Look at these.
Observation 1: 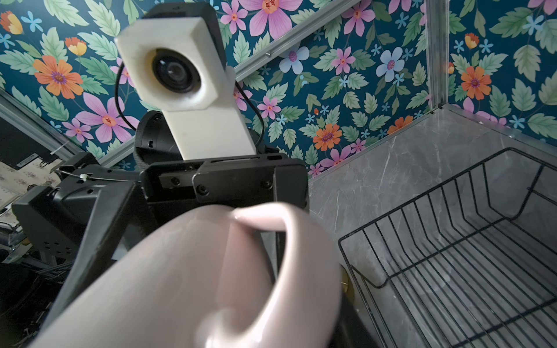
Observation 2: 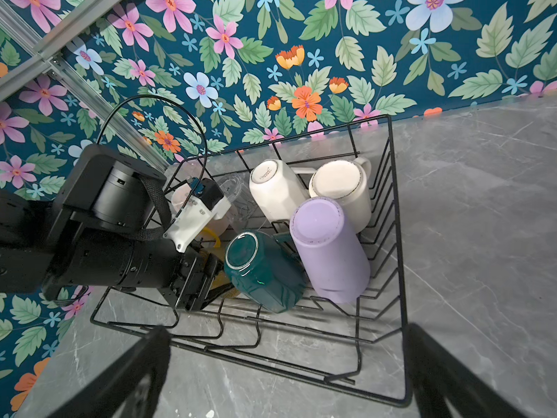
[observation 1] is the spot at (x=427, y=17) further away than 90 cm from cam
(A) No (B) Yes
A
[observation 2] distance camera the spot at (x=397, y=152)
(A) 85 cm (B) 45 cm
B
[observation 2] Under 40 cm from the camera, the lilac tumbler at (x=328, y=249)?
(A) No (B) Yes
B
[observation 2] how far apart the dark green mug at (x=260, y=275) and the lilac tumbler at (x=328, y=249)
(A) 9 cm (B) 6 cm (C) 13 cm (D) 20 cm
A
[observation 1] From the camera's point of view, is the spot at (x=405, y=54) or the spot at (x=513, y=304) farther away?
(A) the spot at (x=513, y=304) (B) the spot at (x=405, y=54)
B
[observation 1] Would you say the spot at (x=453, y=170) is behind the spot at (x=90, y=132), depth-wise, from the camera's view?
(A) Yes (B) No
B
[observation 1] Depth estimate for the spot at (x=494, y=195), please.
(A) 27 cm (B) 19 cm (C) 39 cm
C
